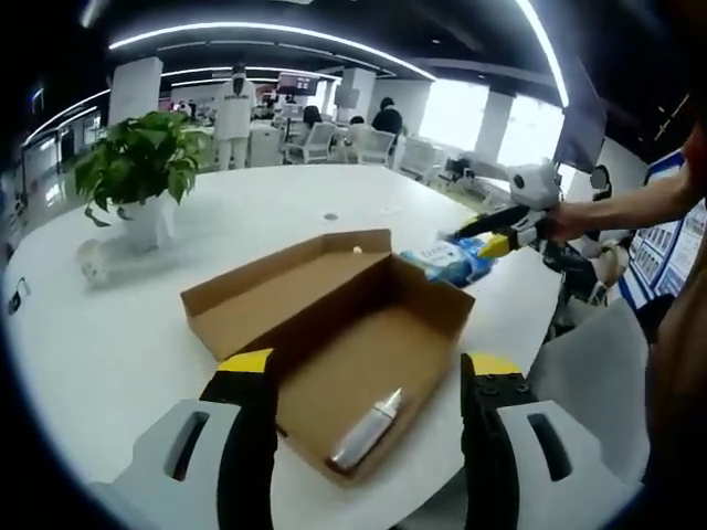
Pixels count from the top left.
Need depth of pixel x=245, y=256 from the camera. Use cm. ~42.9 cm
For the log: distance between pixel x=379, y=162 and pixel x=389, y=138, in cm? ~38.5 cm
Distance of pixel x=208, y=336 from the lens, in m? ~0.211 m
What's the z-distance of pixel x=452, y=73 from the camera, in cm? ~418.1 cm
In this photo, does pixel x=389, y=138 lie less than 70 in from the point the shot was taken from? no
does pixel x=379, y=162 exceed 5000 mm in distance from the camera no
